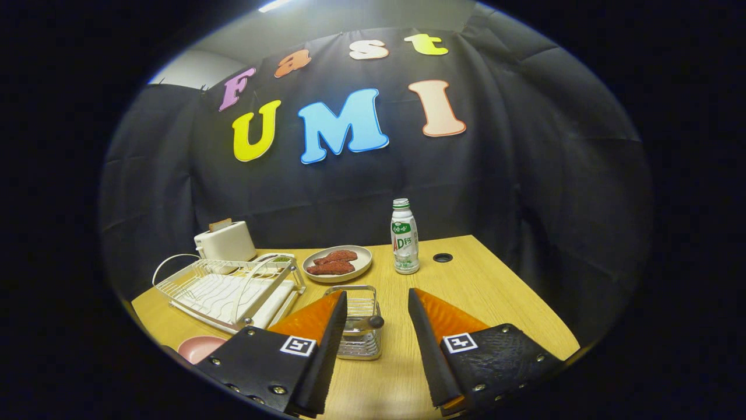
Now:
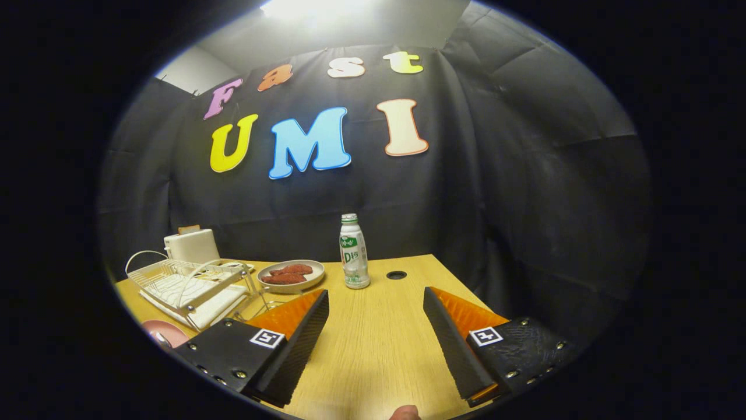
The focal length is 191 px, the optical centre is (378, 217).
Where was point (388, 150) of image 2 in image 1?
[426, 131]
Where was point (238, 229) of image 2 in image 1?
[272, 217]
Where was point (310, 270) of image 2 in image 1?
[355, 256]
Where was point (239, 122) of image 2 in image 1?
[260, 110]
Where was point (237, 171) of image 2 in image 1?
[265, 158]
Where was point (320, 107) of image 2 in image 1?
[348, 89]
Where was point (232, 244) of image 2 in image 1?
[267, 233]
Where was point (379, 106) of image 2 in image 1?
[410, 87]
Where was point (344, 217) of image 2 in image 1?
[396, 202]
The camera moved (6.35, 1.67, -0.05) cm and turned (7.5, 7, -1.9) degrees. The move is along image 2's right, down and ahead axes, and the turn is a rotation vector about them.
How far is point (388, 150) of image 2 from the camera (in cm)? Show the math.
Same point in image 1: (426, 131)
Lens distortion: too large to triangulate
Depth by eye: about 64.4 cm
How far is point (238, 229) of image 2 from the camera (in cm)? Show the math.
Same point in image 1: (272, 217)
Lens distortion: too large to triangulate
Depth by eye: about 64.7 cm
